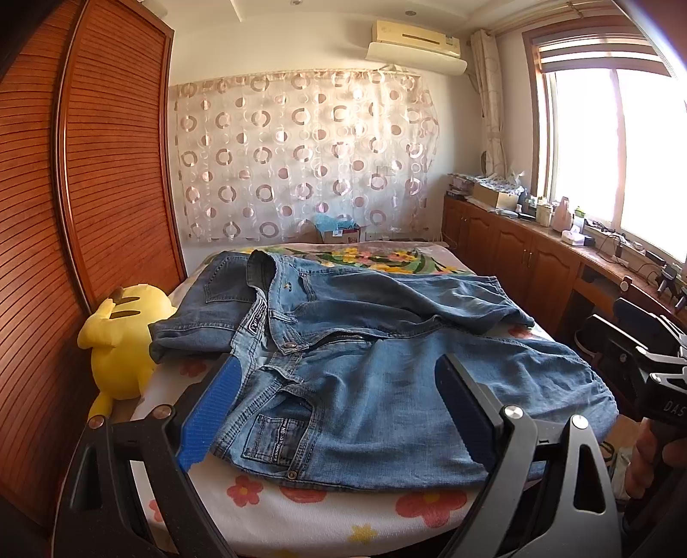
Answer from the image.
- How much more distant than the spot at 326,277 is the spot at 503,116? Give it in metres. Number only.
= 1.01
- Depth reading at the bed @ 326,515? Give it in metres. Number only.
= 0.17
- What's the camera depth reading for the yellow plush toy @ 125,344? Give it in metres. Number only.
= 0.44
